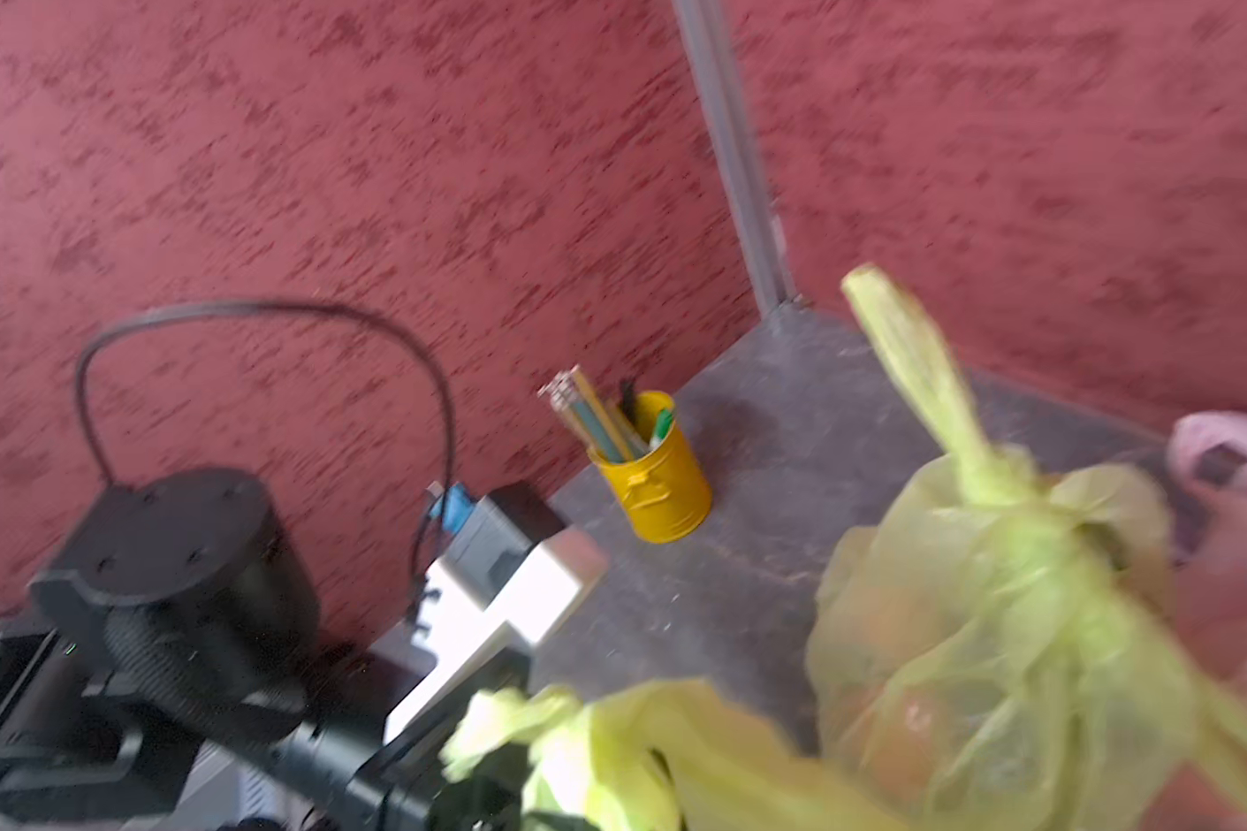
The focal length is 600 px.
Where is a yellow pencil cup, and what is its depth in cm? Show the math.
Position in the image: (664, 491)
Edge pixels: (615, 492), (689, 447)
Size in the image = sqrt((689 - 615)^2 + (492 - 447)^2) = 87 px
Physical size ≈ 8.3 cm
Distance from the camera = focal length * physical size / size in the image = 600 * 8.3 / 87 = 57.2 cm
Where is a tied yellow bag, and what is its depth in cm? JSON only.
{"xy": [1017, 704], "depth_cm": 28.2}
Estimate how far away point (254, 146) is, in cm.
50.5
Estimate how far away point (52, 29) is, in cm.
42.3
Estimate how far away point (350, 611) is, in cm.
73.7
